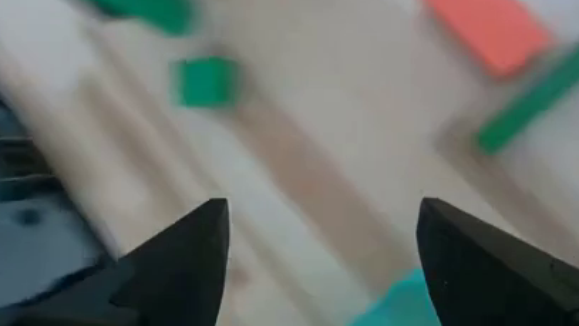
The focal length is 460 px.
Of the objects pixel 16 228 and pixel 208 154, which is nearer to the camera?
pixel 208 154

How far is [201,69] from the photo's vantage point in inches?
11.72

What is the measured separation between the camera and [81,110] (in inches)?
14.57

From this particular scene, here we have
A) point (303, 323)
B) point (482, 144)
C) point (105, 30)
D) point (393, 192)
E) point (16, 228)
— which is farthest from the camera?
point (16, 228)

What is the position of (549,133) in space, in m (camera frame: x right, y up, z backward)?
(0.137, 0.016, -0.243)

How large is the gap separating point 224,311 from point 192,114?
0.462 feet

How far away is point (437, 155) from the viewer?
0.266m

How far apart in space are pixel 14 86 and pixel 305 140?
0.909ft

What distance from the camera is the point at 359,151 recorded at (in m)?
0.284

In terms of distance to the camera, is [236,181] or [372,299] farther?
[236,181]

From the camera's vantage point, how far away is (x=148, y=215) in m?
0.351

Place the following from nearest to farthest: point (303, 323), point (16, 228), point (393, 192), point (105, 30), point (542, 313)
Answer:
point (542, 313) → point (393, 192) → point (303, 323) → point (105, 30) → point (16, 228)

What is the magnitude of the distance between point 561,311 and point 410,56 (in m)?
0.225

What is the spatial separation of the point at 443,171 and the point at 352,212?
0.197 ft

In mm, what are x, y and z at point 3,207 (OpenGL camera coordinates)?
(-251, -39, -401)

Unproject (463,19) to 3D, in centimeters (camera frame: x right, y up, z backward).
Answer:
(8.7, 7.2, -22.8)

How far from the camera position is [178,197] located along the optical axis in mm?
339

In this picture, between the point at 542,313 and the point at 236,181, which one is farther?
the point at 236,181

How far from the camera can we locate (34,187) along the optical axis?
362mm

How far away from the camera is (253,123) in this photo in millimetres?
311

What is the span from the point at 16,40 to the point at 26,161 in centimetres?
11.5

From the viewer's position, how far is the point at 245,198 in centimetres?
31.7

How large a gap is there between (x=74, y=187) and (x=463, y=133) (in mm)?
301
